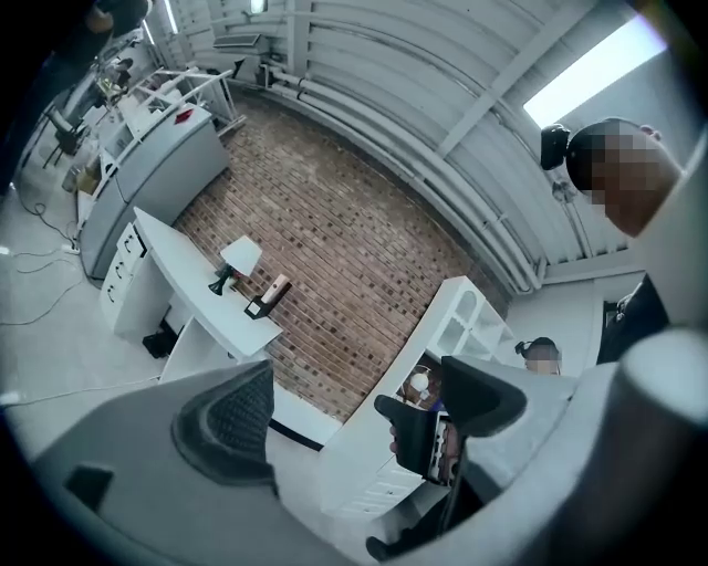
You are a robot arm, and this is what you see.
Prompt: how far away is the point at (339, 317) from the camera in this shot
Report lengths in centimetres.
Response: 122.4cm.

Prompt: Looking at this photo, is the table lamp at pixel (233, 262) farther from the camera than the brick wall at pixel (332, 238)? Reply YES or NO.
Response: NO.

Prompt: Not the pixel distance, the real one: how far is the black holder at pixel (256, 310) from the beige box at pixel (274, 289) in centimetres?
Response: 16.7cm.

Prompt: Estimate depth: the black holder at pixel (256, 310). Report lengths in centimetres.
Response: 88.3cm.

